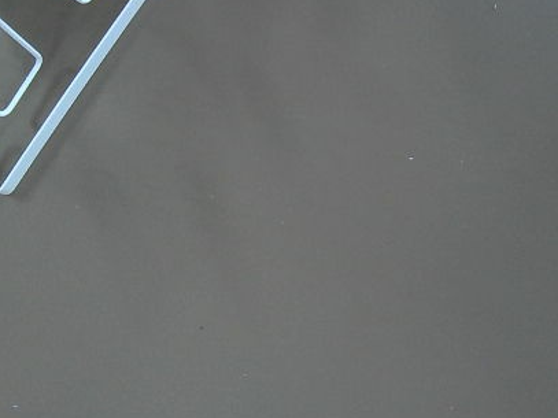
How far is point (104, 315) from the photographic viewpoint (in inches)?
15.55

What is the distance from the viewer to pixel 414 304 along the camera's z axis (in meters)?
0.380

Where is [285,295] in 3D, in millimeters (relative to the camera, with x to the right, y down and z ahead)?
(4, 52, 387)

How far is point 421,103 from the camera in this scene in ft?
1.265

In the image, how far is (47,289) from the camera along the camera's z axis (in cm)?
39.9

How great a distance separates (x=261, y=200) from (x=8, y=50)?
0.187m

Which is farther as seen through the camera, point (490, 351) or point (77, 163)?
point (77, 163)

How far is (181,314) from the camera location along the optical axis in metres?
0.391

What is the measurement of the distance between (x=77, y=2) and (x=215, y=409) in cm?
26.7

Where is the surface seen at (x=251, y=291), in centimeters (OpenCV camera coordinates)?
(-1.6, 5.0, 38.8)

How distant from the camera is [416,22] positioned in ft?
1.273

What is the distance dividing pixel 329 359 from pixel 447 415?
0.076 m

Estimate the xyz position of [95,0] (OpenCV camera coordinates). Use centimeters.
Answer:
(-11.6, -13.2, 40.5)

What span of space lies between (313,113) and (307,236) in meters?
0.076

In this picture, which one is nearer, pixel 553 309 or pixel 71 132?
pixel 553 309

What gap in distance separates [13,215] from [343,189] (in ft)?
0.672

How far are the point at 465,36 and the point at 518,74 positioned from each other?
40 mm

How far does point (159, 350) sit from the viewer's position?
1.283 ft

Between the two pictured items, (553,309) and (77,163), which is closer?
(553,309)

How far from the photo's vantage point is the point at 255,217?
39.1cm

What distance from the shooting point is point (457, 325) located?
1.238ft
